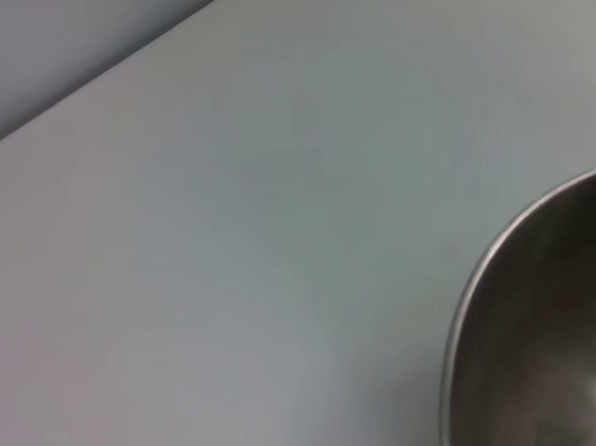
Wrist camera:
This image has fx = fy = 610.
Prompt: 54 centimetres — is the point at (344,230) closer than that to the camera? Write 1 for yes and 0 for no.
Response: 1

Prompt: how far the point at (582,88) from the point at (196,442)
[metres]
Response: About 0.292 metres

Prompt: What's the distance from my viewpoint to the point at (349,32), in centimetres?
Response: About 39.1 centimetres

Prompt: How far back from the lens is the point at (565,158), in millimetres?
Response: About 333 millimetres

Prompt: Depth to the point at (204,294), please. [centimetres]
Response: About 28.4 centimetres

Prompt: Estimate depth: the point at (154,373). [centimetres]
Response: About 26.3 centimetres

